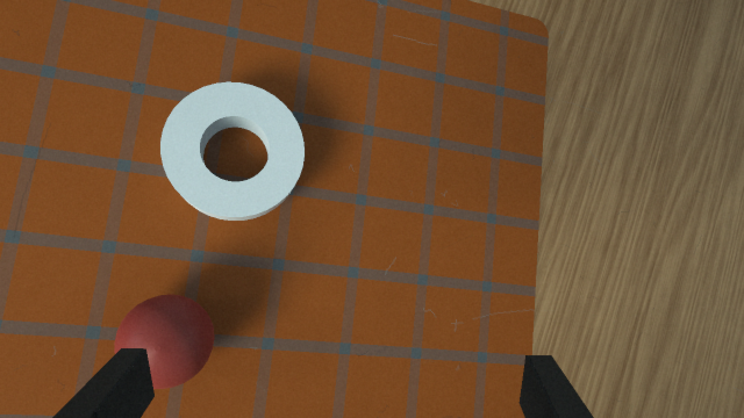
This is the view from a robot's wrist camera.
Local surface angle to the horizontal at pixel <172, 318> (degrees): 38 deg
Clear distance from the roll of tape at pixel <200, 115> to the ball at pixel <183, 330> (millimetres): 39 mm
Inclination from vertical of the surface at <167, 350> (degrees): 79 deg
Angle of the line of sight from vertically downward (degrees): 16 deg
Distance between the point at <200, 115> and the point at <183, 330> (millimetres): 98 mm
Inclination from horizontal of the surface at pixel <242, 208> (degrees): 0 deg
